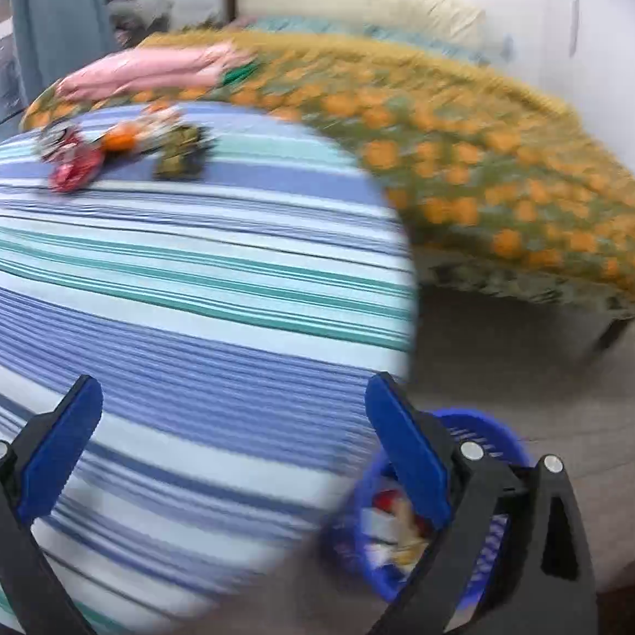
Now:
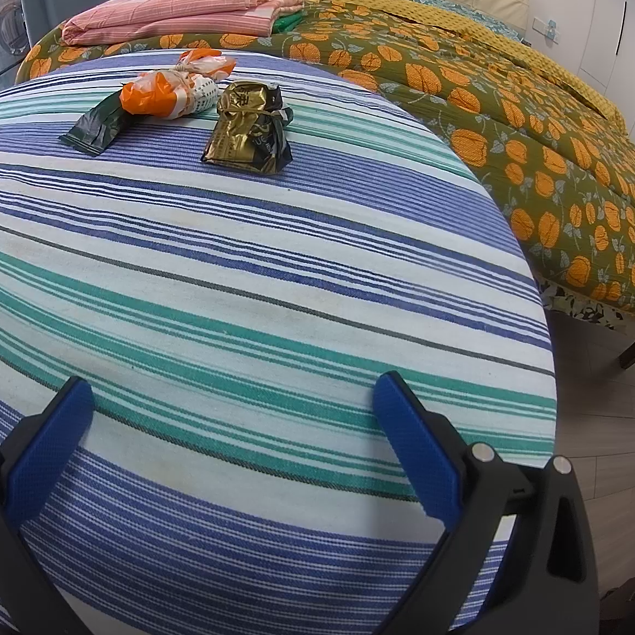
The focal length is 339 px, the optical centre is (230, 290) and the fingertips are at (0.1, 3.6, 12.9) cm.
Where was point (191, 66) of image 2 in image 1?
[152, 115]
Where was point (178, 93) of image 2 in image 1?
[141, 137]
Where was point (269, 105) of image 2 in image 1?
[198, 139]
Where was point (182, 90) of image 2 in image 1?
[144, 134]
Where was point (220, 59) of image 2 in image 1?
[173, 109]
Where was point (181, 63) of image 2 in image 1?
[145, 113]
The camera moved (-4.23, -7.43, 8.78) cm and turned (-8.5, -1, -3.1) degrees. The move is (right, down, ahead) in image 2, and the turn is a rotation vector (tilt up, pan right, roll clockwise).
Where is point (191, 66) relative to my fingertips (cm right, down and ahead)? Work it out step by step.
Match in image 1: (152, 115)
Lens distortion: too large to triangulate
Depth ≈ 21.3 cm
Right of the camera ≈ -2.9 cm
Down from the camera ≈ -16.9 cm
From the fingertips = (right, down, depth) - fingertips = (-2.9, -16.9, 21.3) - (0.1, 3.6, 12.9) = (-3.0, -20.5, 8.4) cm
Between the fingers? no
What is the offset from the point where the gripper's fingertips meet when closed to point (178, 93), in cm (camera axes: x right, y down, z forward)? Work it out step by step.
Match in image 1: (141, 137)
Lens distortion: too large to triangulate
Depth ≈ 19.9 cm
Right of the camera ≈ -3.5 cm
Down from the camera ≈ -13.3 cm
From the fingertips = (right, down, depth) - fingertips = (-3.5, -13.3, 19.9) - (0.1, 3.6, 12.9) = (-3.6, -16.9, 7.0) cm
Between the fingers? no
